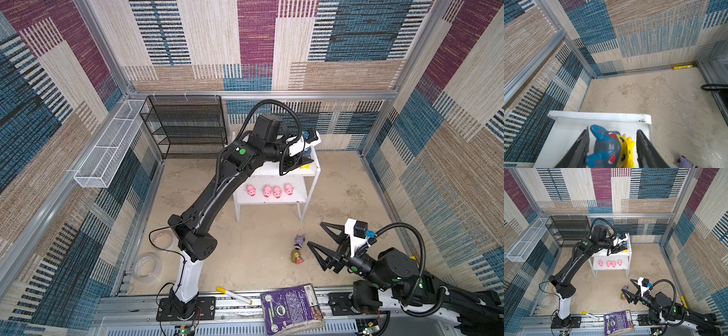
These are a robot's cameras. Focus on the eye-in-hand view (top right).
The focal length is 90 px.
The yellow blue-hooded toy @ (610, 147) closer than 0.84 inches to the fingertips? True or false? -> true
